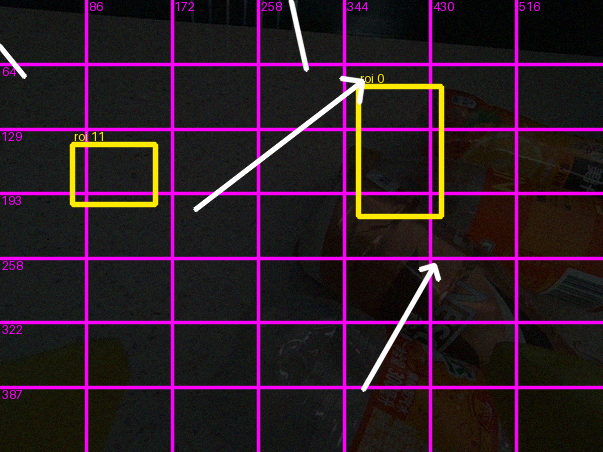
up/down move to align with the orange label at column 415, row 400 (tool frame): down by 2.3 centimeters
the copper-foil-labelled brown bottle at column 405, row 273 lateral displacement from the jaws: right by 3.8 centimeters
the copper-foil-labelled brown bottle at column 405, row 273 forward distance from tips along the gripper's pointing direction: 5.2 centimeters
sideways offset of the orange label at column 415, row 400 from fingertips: right by 3.2 centimeters
